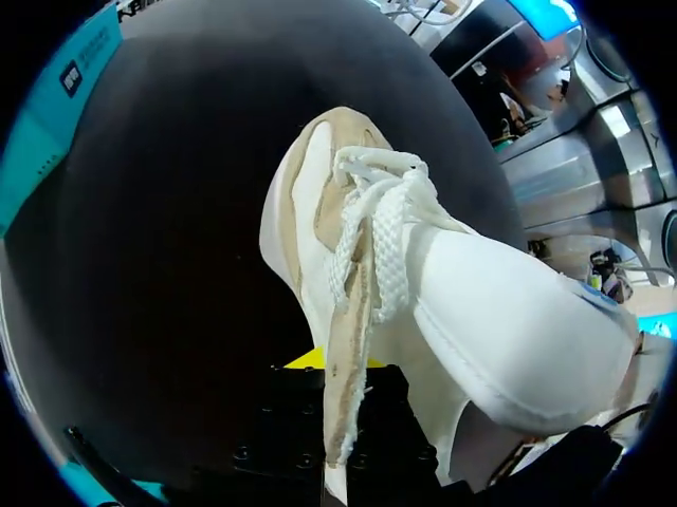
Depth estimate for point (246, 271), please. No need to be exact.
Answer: Point (246, 271) sits about 159 mm away.
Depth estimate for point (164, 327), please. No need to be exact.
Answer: Point (164, 327) sits about 131 mm away.
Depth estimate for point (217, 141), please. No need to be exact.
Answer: Point (217, 141) sits about 160 mm away.
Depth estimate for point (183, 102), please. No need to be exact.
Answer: Point (183, 102) sits about 150 mm away.
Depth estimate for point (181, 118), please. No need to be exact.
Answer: Point (181, 118) sits about 149 mm away.
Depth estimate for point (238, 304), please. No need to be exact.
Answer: Point (238, 304) sits about 154 mm away.
